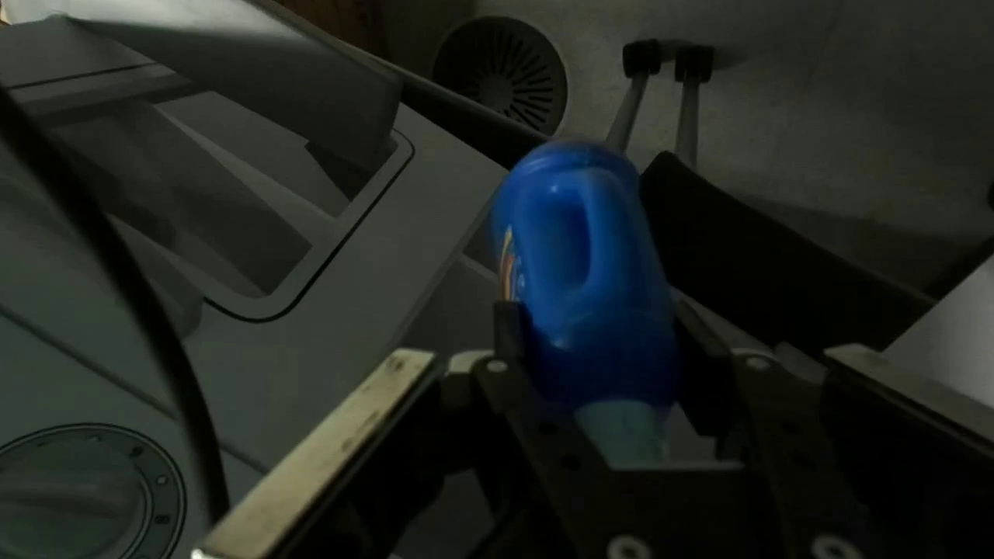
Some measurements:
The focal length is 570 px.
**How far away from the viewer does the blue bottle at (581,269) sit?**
The camera is 0.155 metres from the blue bottle at (581,269).

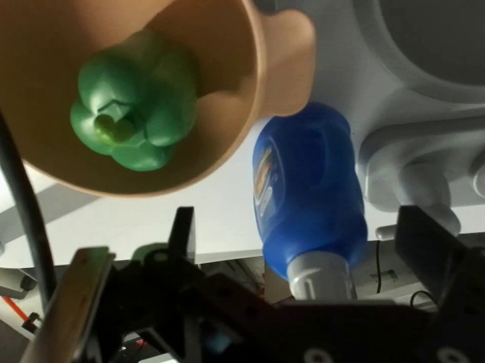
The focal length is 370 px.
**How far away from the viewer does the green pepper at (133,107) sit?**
The camera is 0.134 metres from the green pepper at (133,107).

